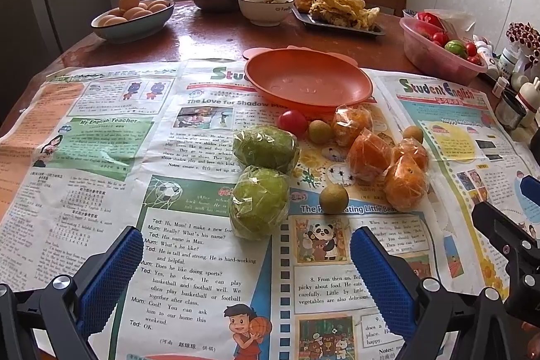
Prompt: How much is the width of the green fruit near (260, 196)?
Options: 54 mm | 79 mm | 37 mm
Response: 37 mm

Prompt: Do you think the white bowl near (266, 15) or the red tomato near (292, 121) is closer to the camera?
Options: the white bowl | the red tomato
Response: the red tomato

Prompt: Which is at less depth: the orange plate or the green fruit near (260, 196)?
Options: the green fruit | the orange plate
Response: the green fruit

